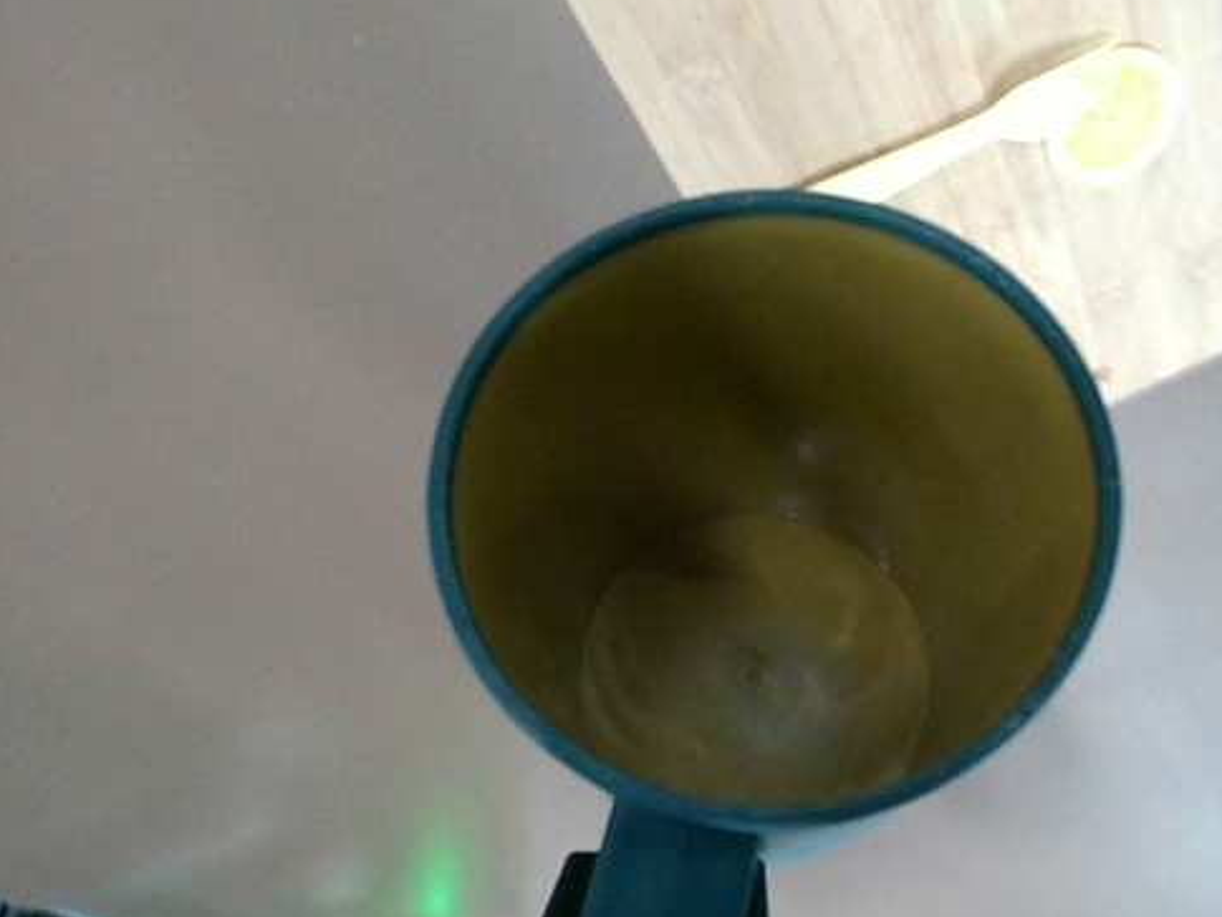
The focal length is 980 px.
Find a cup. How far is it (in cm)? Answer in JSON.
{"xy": [776, 478], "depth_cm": 17.2}
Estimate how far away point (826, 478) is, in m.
0.169
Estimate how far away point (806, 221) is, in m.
0.121
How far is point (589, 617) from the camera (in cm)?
17.9
